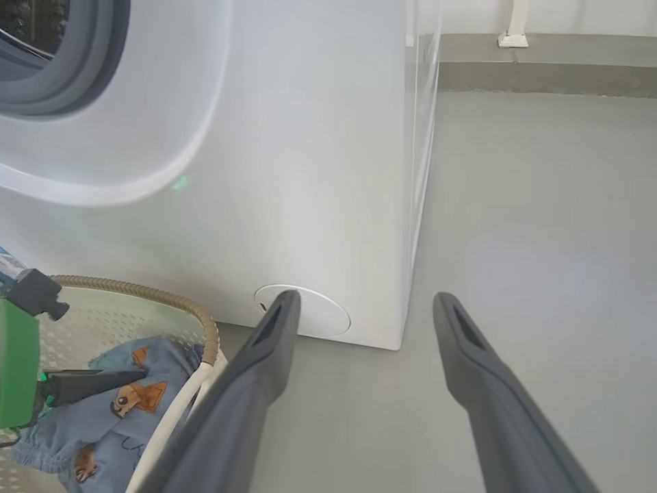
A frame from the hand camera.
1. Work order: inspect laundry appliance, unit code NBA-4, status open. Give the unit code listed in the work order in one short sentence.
The unit code is NBA-4.
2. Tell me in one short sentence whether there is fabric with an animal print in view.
Yes, there is fabric with an animal print in view.
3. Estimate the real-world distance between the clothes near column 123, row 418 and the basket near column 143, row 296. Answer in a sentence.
The vector from the clothes near column 123, row 418 to the basket near column 143, row 296 has a length of 10.9cm.
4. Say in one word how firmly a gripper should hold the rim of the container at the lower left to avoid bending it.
Gently
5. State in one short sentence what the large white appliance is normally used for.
It is normally used for washing laundry.
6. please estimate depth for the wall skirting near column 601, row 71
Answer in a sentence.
The wall skirting near column 601, row 71 has a depth from the camera of 65.6cm.
